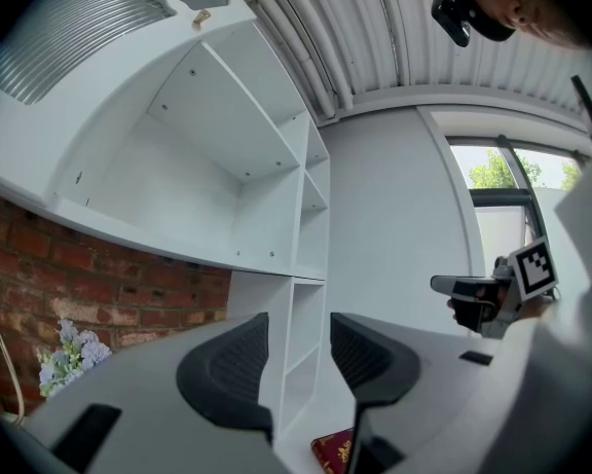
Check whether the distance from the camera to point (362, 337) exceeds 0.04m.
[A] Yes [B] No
[A]
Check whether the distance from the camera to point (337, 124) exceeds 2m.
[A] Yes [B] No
[B]
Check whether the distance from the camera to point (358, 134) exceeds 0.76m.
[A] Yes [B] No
[A]
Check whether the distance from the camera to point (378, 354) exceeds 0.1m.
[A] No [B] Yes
[A]
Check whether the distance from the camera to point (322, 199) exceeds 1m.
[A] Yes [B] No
[B]
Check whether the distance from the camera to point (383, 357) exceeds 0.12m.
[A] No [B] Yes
[A]
